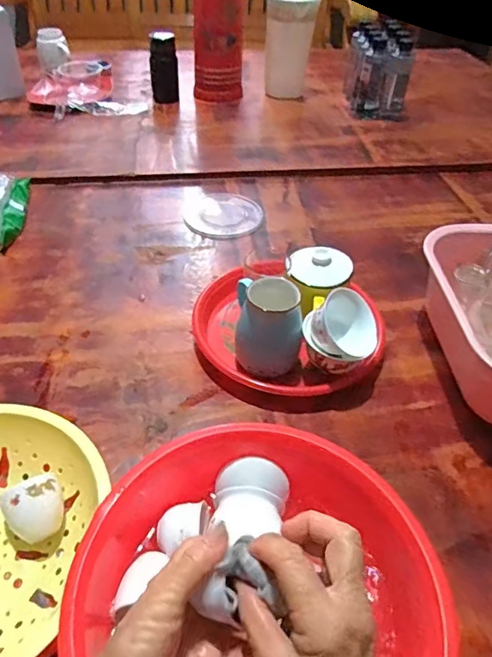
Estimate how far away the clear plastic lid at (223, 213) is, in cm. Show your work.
Endpoints: (182, 216), (264, 216)
Physical span ≈ 15.1 cm
Span in the image = 264 − 182 = 82 px
Focal length ≈ 480 px
Distance = focal length × physical span / span in the image = 480 × 15.1 / 82 = 88.4 cm
